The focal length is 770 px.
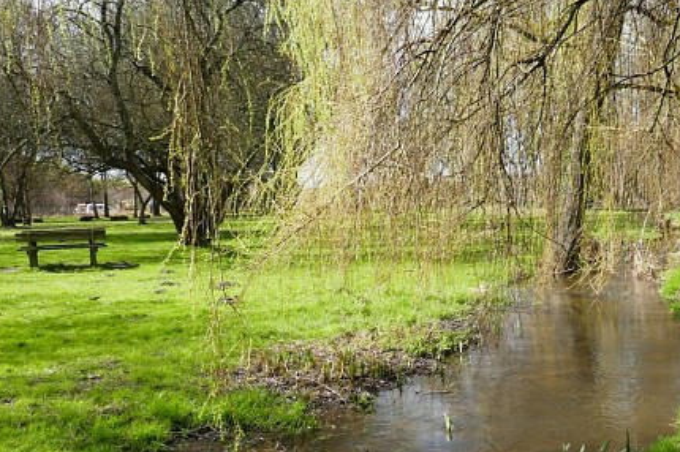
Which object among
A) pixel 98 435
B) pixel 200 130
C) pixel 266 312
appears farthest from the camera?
pixel 266 312

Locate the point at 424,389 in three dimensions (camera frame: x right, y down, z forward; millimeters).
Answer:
(827, 1600, 7414)

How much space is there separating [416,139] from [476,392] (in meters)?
3.02

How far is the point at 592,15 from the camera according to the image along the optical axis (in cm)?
680

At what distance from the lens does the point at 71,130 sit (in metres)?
23.3

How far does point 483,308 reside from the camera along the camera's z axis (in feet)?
32.4

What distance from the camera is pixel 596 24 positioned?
261 inches

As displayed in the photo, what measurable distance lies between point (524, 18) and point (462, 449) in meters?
3.53

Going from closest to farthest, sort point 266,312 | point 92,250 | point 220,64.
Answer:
point 220,64 → point 266,312 → point 92,250

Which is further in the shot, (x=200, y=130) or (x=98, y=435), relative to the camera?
(x=98, y=435)

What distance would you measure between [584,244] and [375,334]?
2664 millimetres

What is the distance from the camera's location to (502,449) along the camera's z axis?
556cm

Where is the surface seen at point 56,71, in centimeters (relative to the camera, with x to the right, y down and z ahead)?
(-175, -94, 502)

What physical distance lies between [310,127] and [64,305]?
6829 mm

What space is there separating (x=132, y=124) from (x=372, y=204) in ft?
53.6

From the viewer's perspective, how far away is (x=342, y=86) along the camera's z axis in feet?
17.6

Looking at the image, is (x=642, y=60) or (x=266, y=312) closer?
(x=642, y=60)

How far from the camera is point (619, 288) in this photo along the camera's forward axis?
42.3 ft

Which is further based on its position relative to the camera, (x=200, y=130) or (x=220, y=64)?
(x=220, y=64)

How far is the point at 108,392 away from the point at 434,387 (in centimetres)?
301

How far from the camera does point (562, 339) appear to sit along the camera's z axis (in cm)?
921

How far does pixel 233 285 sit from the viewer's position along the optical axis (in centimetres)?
477

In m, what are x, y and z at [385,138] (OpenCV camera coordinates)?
(0.30, -0.57, 5.09)
